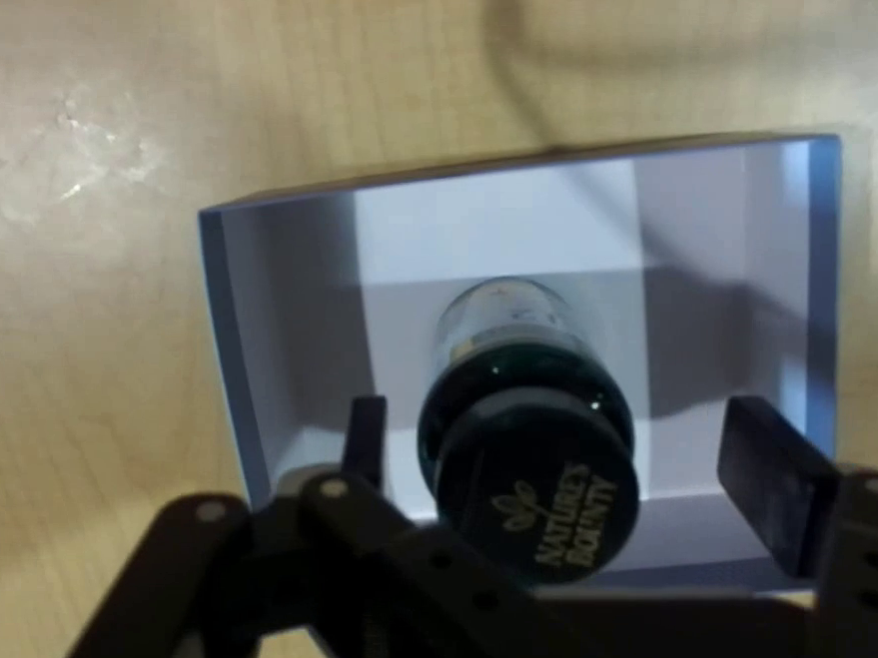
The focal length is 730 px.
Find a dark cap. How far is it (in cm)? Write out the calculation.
Position in the image: (533, 472)
Endpoints: (452, 426), (628, 538)
Span in the image = sqrt((628 - 452)^2 + (538 - 426)^2) = 209 px
Real span: about 4.0 cm
Distance from the camera = focal length * real span / span in the image = 730 * 4.0 / 209 = 14.0 cm
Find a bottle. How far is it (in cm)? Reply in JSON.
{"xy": [524, 427], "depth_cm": 13.6}
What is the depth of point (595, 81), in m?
0.22
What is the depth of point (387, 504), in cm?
11.5
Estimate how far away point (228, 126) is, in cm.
22.8
